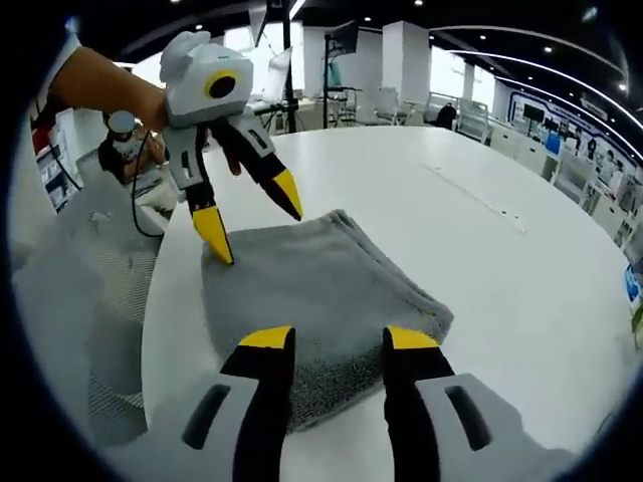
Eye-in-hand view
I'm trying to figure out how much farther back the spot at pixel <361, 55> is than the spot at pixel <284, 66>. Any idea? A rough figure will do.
Approx. 291 centimeters.

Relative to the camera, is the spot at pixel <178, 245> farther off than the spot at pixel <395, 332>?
Yep.

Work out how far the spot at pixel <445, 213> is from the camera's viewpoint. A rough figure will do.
Approx. 31 centimeters.

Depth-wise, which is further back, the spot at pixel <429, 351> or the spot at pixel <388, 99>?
The spot at pixel <388, 99>.

